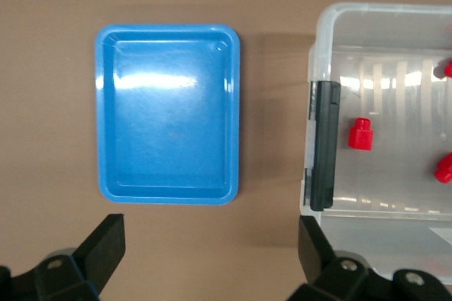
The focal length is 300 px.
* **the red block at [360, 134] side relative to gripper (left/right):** right
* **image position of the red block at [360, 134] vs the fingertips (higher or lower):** higher
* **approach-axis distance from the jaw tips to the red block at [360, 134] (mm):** 370
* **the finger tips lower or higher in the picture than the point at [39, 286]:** higher
